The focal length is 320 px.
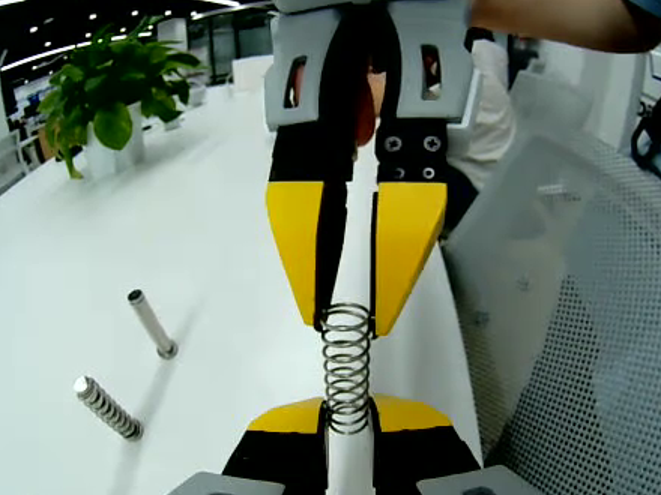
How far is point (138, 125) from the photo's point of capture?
532mm

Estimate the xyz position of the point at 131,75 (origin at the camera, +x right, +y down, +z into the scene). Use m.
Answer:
(-0.343, -0.294, 0.410)

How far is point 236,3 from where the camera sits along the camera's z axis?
14.551 feet

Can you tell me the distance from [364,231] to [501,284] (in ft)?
0.503

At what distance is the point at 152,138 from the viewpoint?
735mm

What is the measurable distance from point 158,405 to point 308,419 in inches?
5.91

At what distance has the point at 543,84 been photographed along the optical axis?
36.75 inches

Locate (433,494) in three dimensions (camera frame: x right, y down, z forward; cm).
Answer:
(2.0, 5.0, 4.8)

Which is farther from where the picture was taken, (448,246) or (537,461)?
(448,246)

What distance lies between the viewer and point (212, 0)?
4.260 m

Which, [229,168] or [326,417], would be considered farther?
[229,168]

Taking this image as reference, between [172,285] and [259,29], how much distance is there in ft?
19.803

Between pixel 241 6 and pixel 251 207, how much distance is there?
6221 millimetres

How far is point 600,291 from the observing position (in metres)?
0.148

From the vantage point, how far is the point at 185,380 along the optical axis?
193mm

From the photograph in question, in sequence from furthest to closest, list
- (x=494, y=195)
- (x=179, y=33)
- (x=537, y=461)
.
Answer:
(x=179, y=33)
(x=494, y=195)
(x=537, y=461)

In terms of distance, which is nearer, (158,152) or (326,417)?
(326,417)

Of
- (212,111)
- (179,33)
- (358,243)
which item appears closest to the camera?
(358,243)

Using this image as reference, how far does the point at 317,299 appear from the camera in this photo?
0.338 ft

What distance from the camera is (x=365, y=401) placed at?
112 millimetres

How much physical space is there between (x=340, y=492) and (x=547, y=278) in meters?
0.197

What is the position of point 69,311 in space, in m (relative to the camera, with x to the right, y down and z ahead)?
(-0.265, 0.063, 0.239)

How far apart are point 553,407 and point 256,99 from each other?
3.910 feet
